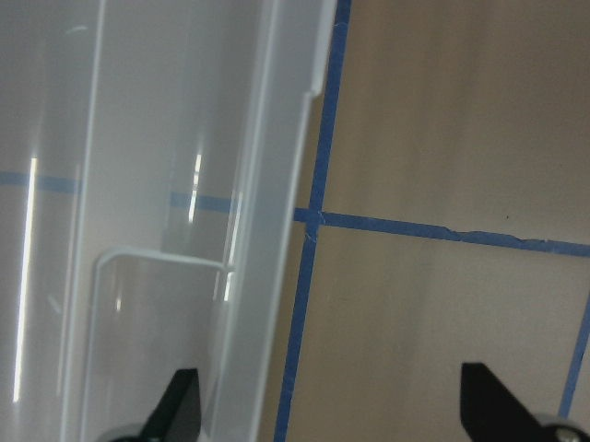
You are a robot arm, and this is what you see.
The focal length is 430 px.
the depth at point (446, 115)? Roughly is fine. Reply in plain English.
Roughly 310 mm from the viewpoint.
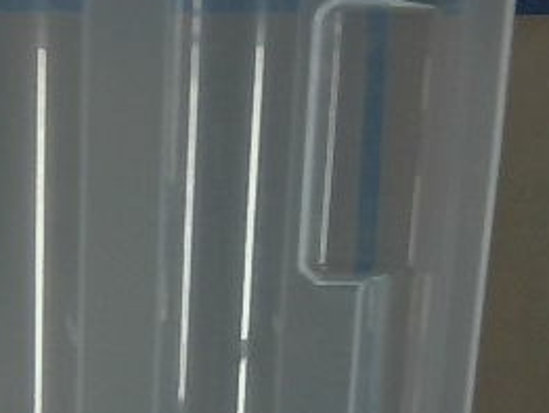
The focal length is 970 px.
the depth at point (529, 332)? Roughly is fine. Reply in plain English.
Roughly 527 mm from the viewpoint.
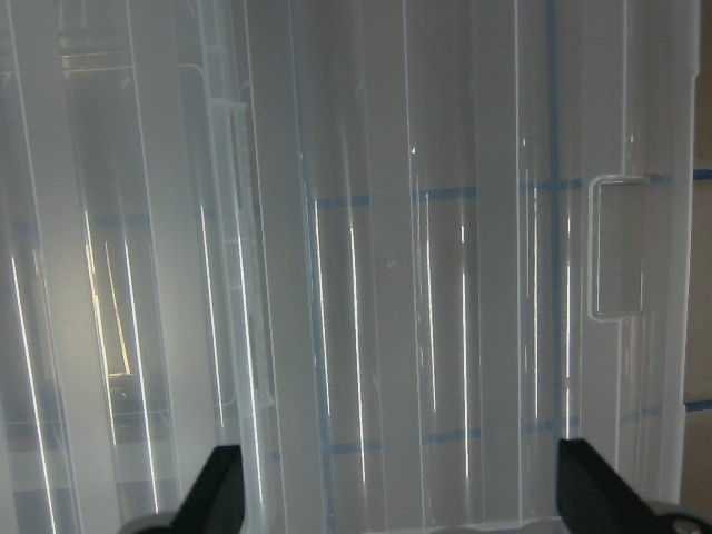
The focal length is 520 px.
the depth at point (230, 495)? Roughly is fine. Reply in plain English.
Roughly 134 mm from the viewpoint.
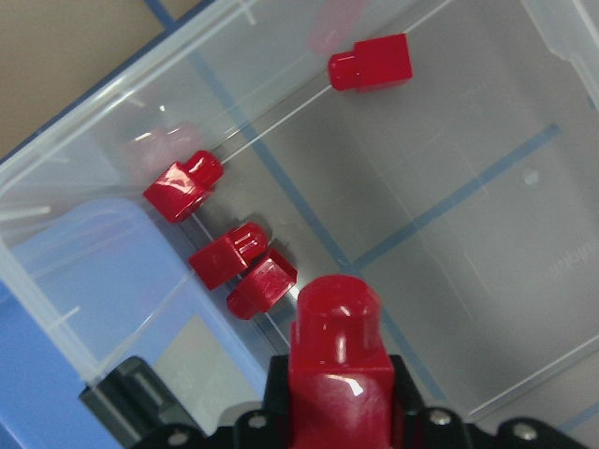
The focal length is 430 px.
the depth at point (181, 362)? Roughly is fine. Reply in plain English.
Roughly 254 mm from the viewpoint.
